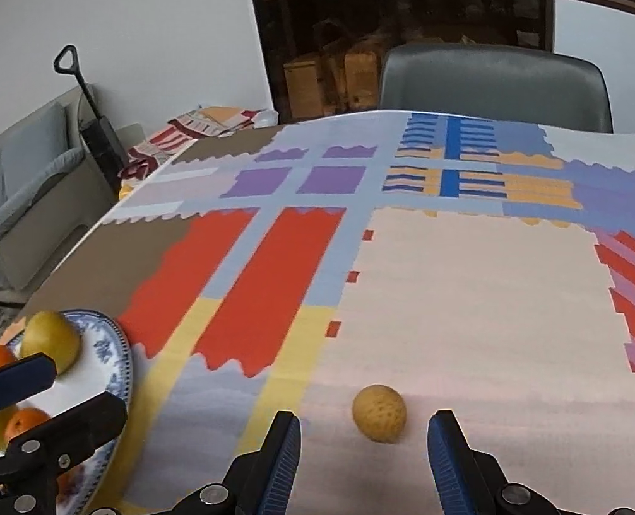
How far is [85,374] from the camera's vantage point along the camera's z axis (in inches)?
9.35

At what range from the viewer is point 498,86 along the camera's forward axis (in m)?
0.50

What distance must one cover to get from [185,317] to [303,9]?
119.5cm

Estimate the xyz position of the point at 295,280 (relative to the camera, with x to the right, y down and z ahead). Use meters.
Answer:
(-0.016, 0.016, 0.278)

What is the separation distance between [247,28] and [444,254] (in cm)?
145.5

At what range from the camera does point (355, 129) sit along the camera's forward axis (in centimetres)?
51.3

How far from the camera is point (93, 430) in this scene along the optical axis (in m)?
0.11

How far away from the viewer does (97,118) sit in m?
1.60

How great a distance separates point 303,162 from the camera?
0.45 metres

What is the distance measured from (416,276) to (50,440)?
0.757 feet

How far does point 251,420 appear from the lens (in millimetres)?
193

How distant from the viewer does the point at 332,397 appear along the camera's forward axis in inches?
7.72

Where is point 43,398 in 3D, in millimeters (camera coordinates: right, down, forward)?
(-213, 95, 228)

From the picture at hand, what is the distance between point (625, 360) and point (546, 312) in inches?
2.38

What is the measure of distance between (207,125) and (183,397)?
138.3 centimetres

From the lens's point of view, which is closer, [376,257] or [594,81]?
[376,257]

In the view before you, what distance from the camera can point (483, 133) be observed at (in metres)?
0.45

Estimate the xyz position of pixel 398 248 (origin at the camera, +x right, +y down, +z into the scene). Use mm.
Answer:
(60, -8, 287)

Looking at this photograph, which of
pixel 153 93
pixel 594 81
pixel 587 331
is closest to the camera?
pixel 587 331

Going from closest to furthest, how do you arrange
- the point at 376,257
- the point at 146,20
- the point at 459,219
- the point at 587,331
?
the point at 587,331, the point at 376,257, the point at 459,219, the point at 146,20

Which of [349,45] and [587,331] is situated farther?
[349,45]

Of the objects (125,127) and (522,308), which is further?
(125,127)

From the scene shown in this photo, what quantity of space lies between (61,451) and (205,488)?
6.4 centimetres
